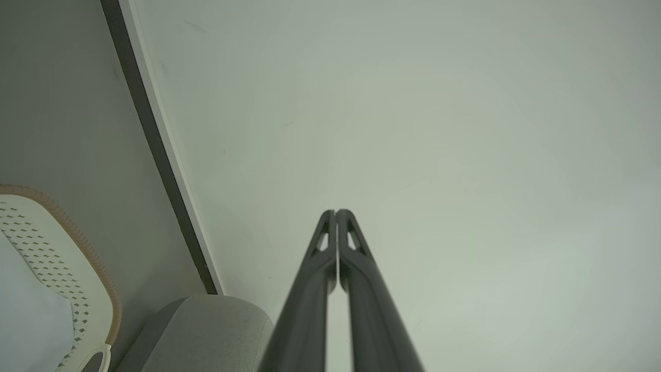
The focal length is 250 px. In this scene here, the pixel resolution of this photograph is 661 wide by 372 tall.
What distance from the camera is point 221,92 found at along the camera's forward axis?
591 mm

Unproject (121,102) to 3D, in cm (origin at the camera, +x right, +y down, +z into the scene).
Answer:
(-48.9, -22.0, 56.9)

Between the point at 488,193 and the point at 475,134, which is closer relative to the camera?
the point at 475,134

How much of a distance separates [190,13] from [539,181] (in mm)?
939

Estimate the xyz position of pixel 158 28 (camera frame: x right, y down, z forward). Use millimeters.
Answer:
(-373, -363, 524)

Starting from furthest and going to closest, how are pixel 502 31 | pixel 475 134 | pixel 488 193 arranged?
pixel 488 193 → pixel 475 134 → pixel 502 31

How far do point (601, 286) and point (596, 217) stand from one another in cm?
36.4

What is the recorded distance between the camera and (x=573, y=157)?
634 millimetres

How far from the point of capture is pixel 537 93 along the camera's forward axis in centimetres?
56.4

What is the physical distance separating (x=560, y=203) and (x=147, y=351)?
3.692ft

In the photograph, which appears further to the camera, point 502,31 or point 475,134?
point 475,134

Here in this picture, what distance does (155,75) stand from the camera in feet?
1.880

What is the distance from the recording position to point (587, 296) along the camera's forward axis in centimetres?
89.8

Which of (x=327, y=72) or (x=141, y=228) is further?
(x=141, y=228)

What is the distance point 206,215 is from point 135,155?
25.1cm

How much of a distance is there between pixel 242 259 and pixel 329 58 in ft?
2.239

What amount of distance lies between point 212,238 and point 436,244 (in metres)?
0.729

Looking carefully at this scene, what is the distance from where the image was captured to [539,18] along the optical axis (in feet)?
1.613

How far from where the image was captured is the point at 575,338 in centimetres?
104.1

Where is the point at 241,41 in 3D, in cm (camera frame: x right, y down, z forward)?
(-19.3, -33.6, 53.5)

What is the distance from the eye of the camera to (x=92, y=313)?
39.2 centimetres

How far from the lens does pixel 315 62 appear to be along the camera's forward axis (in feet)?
1.813

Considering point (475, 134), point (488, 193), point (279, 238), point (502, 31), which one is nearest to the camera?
point (502, 31)
